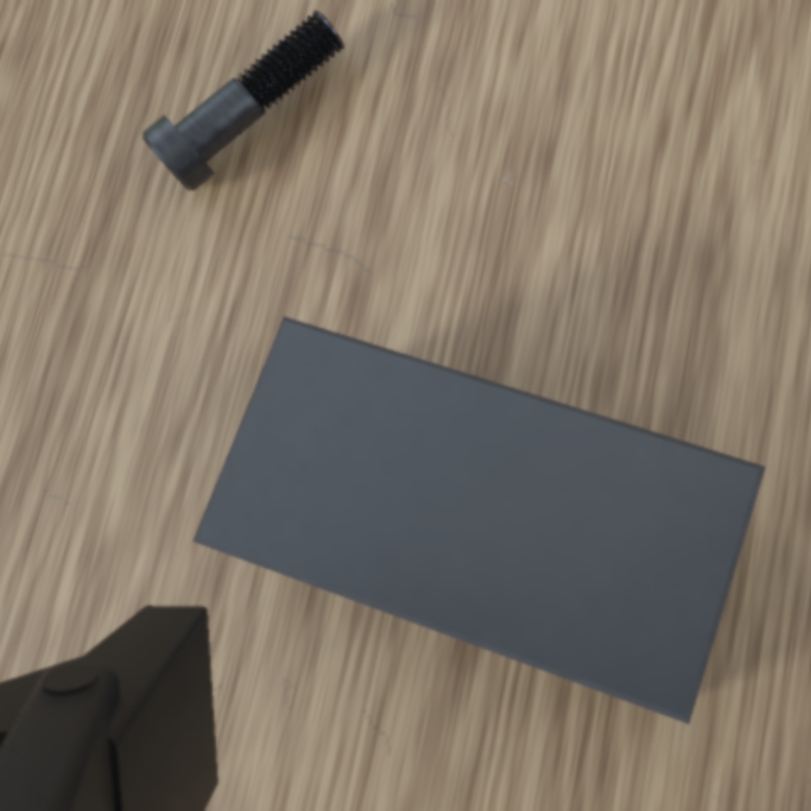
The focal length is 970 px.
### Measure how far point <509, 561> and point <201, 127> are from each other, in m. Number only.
0.116

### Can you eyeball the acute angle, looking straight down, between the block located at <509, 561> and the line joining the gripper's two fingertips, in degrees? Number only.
19

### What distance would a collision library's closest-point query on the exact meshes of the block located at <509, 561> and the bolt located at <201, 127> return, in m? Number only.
0.052

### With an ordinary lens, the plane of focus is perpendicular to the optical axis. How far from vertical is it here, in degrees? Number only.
72

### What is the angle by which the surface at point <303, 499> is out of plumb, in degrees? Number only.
90

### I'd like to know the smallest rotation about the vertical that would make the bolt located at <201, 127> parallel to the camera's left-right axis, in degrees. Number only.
39

